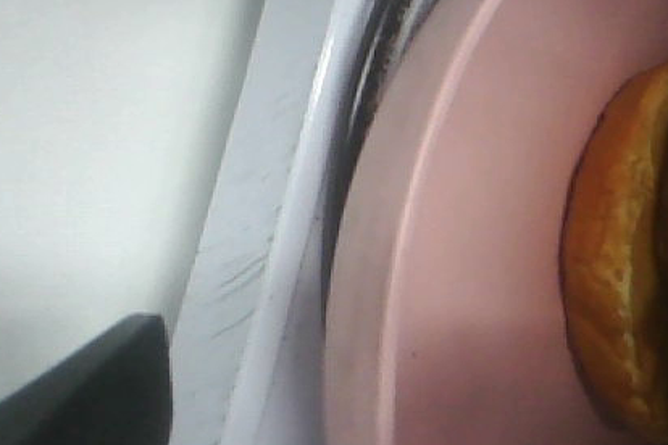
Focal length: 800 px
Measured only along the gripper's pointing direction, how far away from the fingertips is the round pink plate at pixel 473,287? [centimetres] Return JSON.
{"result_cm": 7.3}
